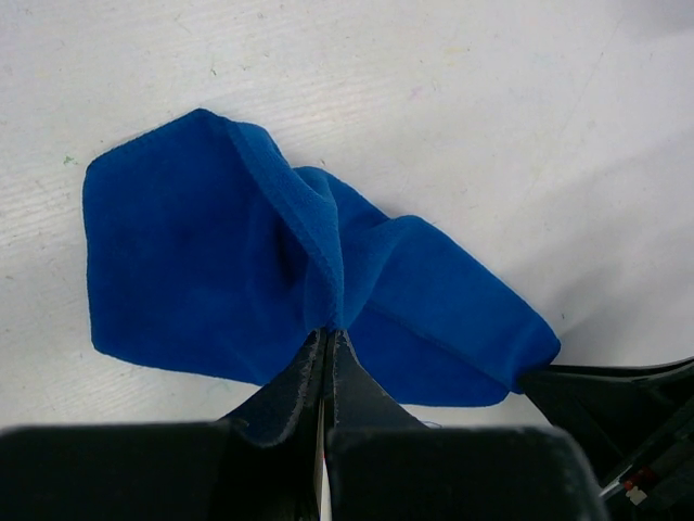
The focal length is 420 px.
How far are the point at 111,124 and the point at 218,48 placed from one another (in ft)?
0.23

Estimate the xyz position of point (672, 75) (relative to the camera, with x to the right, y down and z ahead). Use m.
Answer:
(0.250, -0.148, 0.328)

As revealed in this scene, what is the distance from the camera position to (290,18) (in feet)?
0.76

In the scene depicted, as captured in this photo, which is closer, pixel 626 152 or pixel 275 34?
pixel 275 34

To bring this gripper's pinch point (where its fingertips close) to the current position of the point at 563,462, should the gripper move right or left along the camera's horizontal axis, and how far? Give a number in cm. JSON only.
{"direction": "right", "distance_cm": 2.4}

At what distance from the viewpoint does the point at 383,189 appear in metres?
0.27

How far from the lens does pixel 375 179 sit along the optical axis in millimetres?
263

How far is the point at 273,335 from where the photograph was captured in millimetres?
253

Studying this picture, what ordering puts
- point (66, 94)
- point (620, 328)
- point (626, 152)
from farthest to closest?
point (620, 328) > point (626, 152) > point (66, 94)

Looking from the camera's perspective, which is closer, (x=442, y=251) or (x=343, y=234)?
(x=343, y=234)

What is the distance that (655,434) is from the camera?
0.744ft

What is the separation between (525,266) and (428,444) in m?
0.30

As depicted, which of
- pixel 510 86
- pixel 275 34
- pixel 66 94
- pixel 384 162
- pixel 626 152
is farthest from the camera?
pixel 626 152

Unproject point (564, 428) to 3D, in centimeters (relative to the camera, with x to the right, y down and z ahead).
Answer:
(13.9, 10.8, 27.7)

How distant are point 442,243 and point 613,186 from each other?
160mm

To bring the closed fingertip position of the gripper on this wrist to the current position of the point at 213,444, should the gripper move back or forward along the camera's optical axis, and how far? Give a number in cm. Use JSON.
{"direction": "back", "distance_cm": 11.5}

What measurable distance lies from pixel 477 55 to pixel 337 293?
0.661 feet

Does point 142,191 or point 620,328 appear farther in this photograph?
point 620,328

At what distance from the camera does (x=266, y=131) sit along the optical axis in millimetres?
236

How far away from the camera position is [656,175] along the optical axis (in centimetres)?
33.9

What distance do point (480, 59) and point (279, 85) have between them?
5.29 inches

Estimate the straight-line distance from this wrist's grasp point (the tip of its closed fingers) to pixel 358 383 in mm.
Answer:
55

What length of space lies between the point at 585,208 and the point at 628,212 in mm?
46

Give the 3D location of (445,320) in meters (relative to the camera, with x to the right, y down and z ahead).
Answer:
(0.061, 0.038, 0.283)

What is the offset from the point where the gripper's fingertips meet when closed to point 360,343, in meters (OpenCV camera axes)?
(0.012, 0.026, 0.118)

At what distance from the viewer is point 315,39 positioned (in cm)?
23.9

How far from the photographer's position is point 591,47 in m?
0.30
